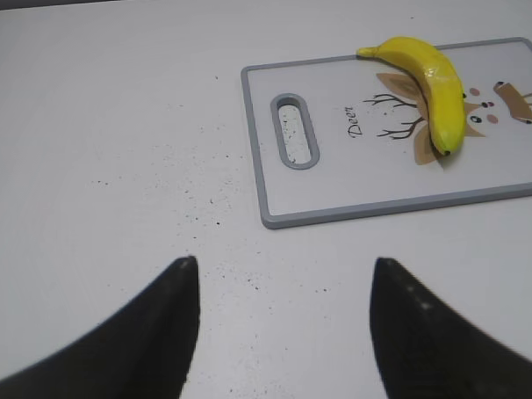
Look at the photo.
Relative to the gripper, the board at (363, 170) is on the right.
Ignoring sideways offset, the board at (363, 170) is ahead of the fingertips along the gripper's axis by 28.2 centimeters.
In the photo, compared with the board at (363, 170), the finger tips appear lower.
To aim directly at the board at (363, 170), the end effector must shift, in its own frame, down.
